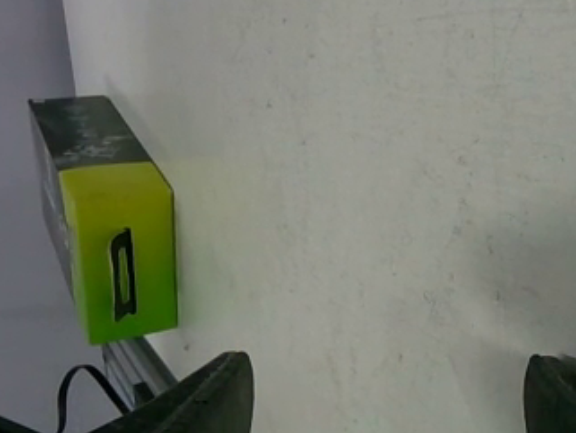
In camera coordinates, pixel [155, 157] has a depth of 0.45 m.
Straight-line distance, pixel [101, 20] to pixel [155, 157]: 0.15 m.
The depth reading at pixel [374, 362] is 0.22 m.
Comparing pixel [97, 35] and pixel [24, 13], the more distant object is pixel [24, 13].
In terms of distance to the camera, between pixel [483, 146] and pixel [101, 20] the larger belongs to pixel [101, 20].
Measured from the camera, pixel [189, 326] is 0.44 m away.
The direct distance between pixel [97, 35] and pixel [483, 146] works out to 0.46 m.
